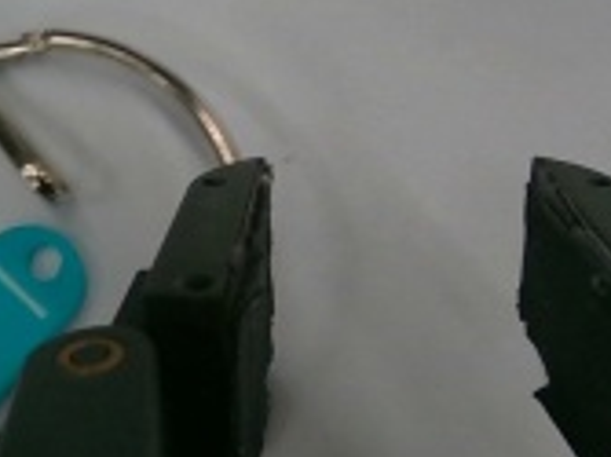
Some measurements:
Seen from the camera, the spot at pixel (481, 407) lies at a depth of 5.8 in.
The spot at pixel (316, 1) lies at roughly 5.9 in from the camera.
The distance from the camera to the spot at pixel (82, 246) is 6.0 in.
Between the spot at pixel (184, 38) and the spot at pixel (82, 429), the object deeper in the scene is the spot at pixel (184, 38).
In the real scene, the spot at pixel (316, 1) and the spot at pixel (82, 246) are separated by 2.5 in, point to point.
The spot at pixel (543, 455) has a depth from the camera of 5.8 in.
